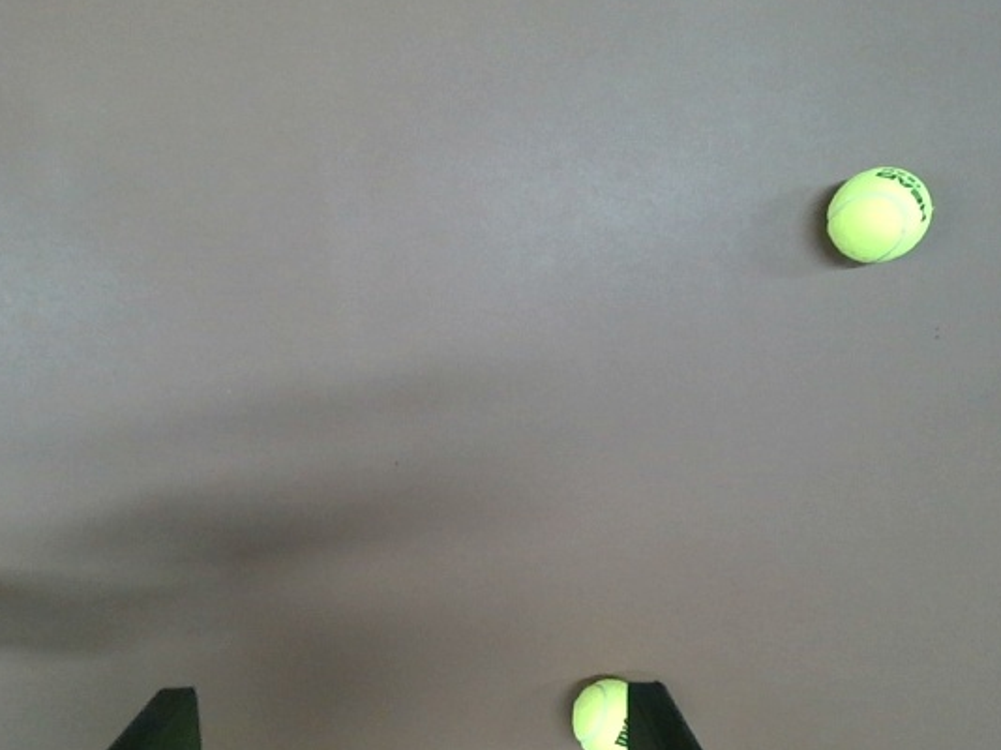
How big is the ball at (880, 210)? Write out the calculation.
Real size ≈ 6.6 cm
Edges: (880, 167), (880, 261)
Apparent size = 261 − 167 = 94 px
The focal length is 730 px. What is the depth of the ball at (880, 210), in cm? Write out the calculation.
Depth = focal length × real size ÷ apparent size = 730 × 6.6 ÷ 94 = 51.3 cm
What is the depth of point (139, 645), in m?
0.67
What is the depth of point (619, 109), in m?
0.55
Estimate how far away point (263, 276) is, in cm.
59.7
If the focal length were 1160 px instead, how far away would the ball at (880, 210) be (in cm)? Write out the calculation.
Depth = focal length × real size ÷ apparent size = 1160 × 6.6 ÷ 94 = 81.4 cm
